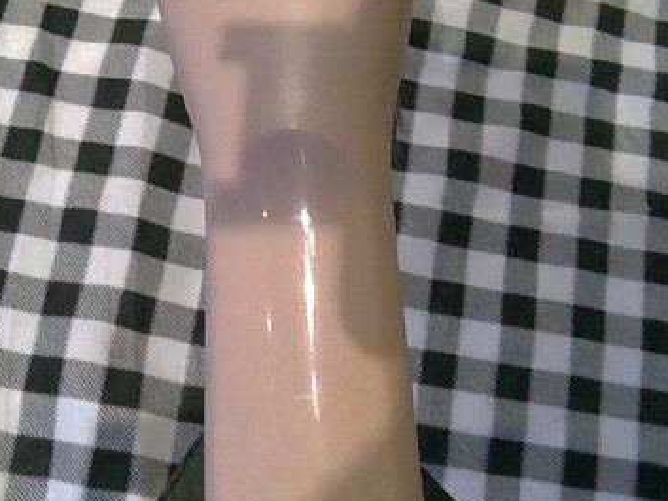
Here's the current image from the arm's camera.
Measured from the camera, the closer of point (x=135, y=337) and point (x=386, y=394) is point (x=386, y=394).
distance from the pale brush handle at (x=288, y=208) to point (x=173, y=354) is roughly 10.9 centimetres
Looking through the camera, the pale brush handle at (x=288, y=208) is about 8.5 centimetres away.
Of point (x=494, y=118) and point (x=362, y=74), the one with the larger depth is point (x=494, y=118).
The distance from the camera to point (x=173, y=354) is 18.4 centimetres.
